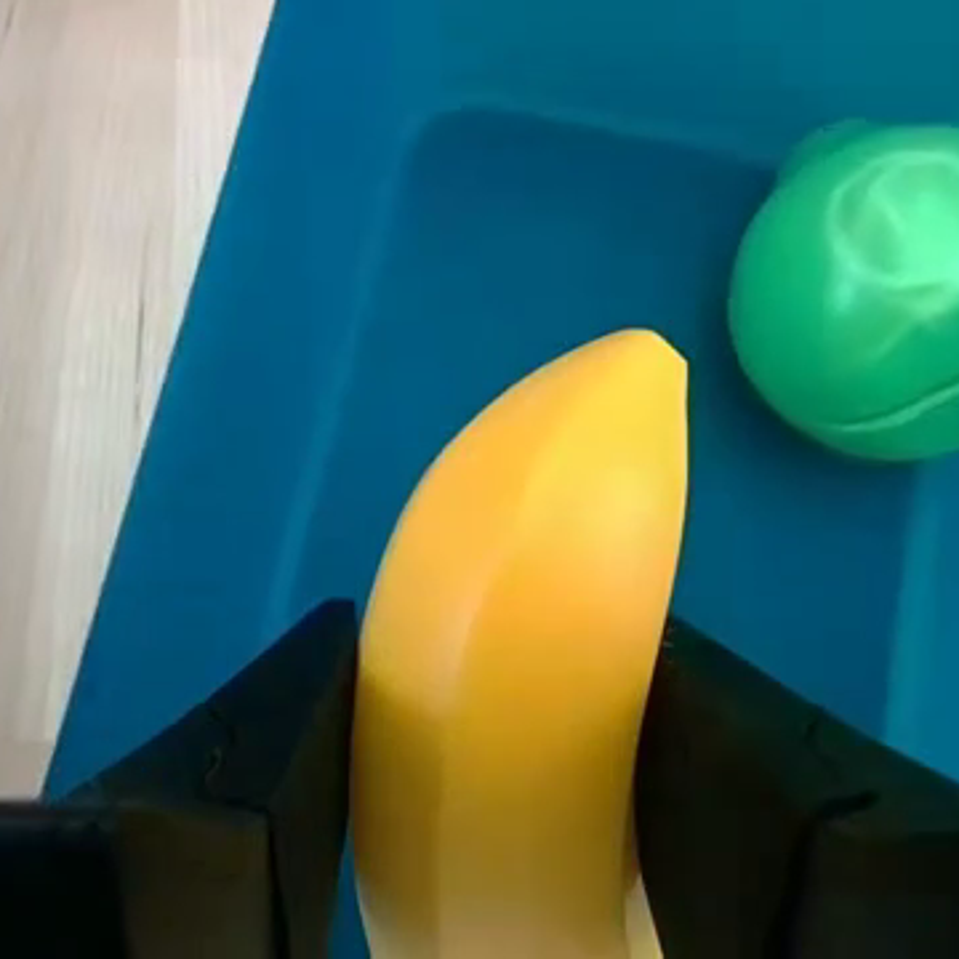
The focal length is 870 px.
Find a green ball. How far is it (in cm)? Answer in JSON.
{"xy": [920, 265], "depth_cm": 11.2}
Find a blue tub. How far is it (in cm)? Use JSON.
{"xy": [507, 161], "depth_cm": 16.2}
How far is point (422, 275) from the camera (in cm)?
15.8
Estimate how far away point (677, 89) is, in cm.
15.5
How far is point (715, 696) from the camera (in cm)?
7.6
